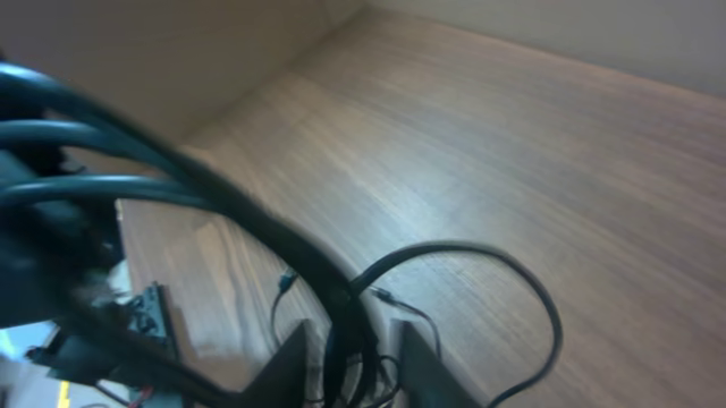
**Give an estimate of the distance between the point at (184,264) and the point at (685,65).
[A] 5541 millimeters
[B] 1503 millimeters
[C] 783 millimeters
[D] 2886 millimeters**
C

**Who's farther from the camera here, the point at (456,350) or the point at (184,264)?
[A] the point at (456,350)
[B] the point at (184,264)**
B

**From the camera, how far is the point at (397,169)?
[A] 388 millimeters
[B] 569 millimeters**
B

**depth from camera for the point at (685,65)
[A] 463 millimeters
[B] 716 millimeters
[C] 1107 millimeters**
A

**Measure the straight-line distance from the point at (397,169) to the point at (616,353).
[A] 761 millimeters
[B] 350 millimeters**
B

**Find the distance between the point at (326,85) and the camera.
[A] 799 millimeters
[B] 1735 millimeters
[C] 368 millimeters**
A

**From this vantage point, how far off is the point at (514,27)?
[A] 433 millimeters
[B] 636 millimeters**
B

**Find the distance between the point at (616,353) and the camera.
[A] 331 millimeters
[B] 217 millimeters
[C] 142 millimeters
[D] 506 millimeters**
A

